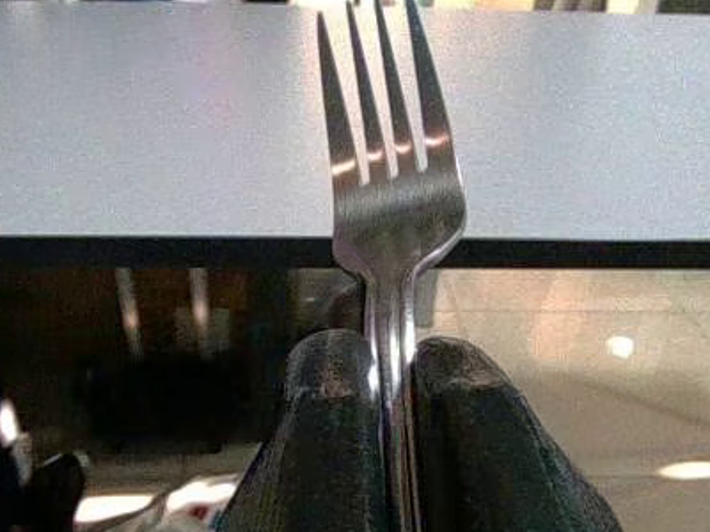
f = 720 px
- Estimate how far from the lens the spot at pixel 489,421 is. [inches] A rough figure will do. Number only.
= 3
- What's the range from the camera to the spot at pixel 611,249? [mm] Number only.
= 318
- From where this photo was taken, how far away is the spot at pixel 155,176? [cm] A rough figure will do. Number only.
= 36
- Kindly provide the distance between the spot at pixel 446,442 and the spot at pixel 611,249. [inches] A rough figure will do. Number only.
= 11
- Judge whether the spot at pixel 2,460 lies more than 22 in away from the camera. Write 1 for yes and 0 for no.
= 1
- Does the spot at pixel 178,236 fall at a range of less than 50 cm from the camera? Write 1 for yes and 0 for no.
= 1
